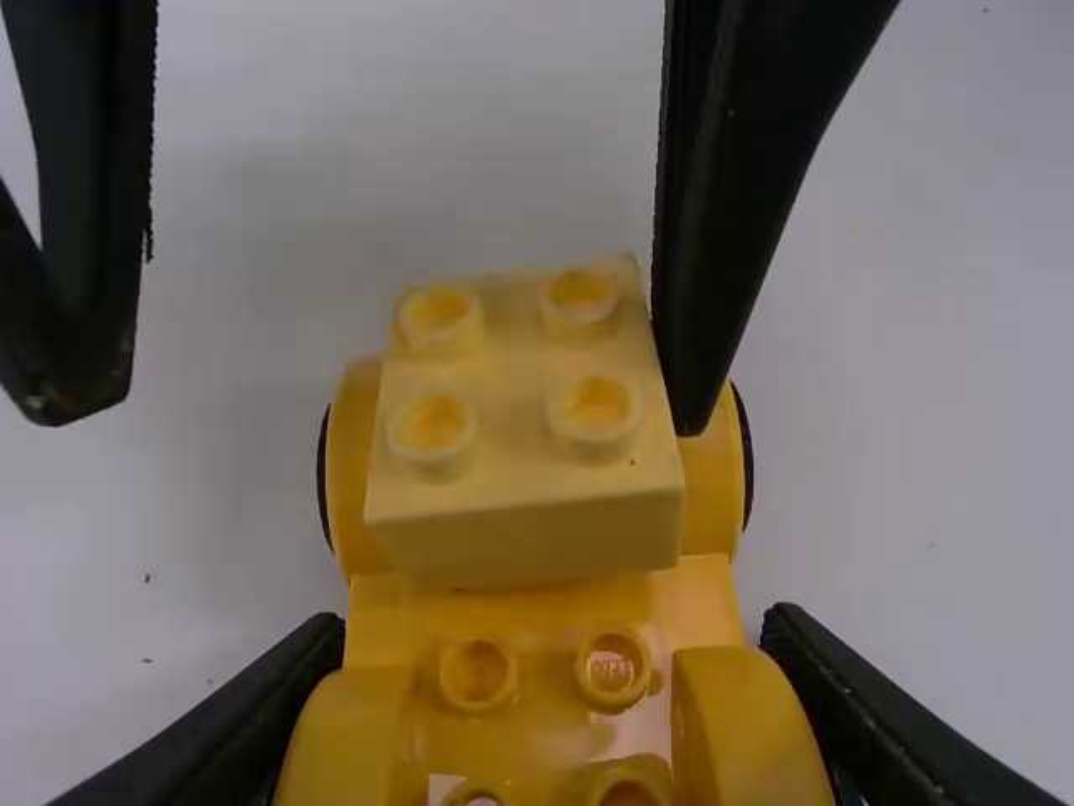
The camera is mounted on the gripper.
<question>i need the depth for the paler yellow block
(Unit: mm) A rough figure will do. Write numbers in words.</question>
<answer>seventy millimetres</answer>
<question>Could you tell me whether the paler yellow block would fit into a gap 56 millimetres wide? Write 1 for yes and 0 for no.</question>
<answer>1</answer>
